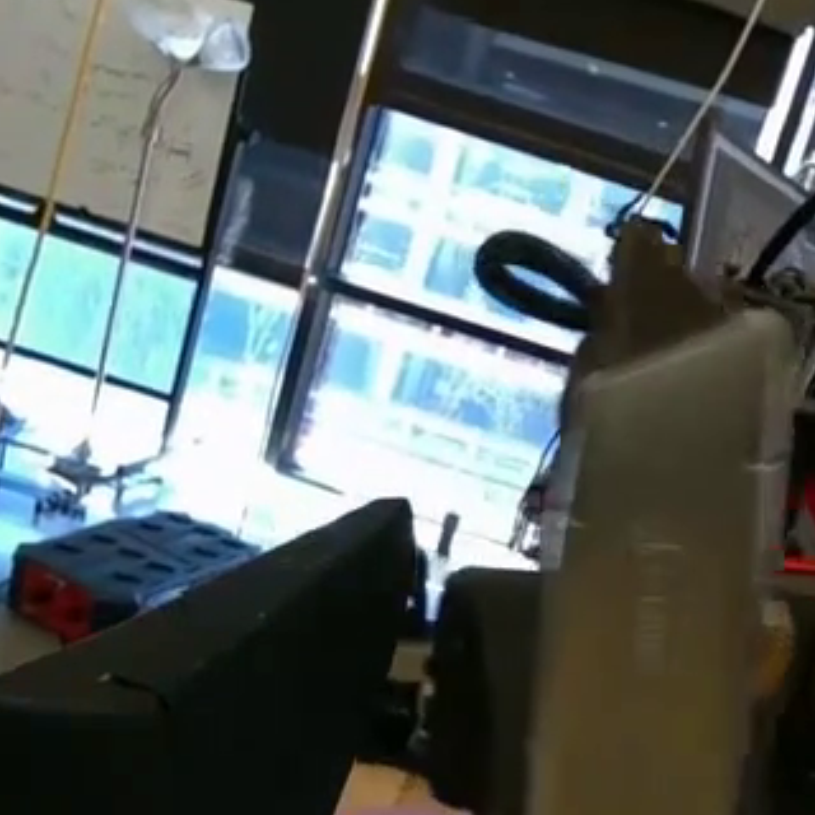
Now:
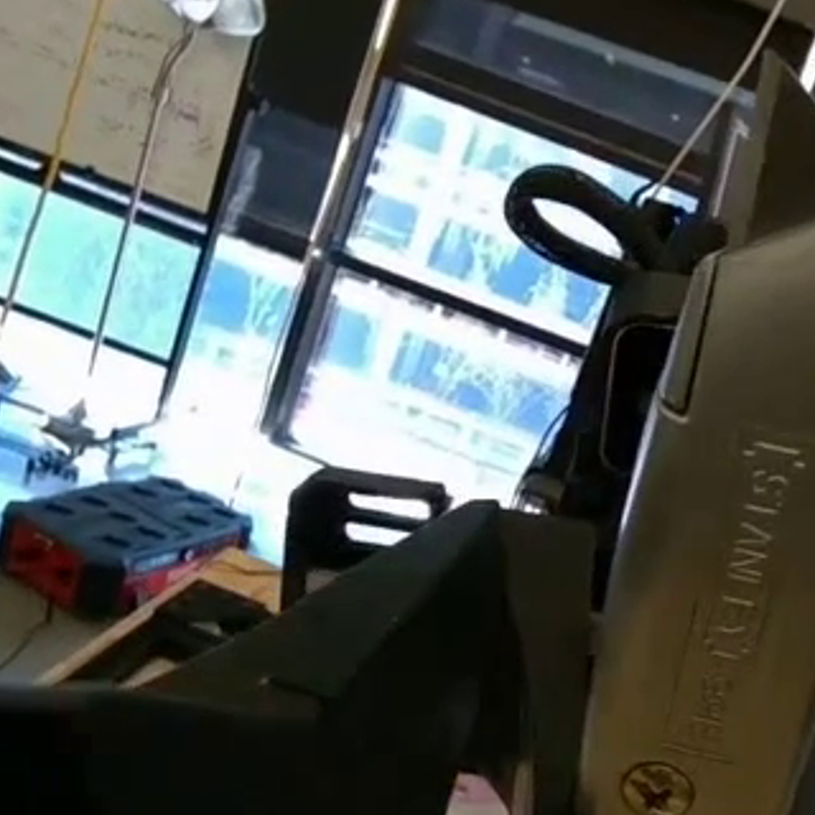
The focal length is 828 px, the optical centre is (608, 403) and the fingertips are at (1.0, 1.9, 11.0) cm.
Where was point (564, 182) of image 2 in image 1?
[526, 247]
